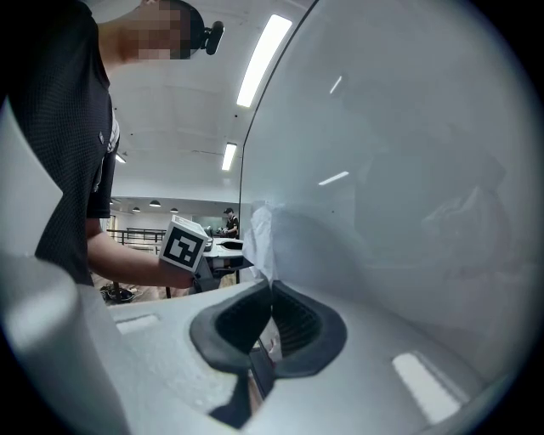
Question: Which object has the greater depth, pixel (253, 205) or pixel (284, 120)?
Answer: pixel (253, 205)

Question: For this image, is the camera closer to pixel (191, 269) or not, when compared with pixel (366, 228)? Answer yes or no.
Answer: no

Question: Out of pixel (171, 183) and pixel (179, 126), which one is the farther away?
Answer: pixel (171, 183)

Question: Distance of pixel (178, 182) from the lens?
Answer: 3764 millimetres

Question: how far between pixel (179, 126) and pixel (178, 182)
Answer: 1894 millimetres

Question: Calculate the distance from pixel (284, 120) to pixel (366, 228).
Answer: 253 millimetres

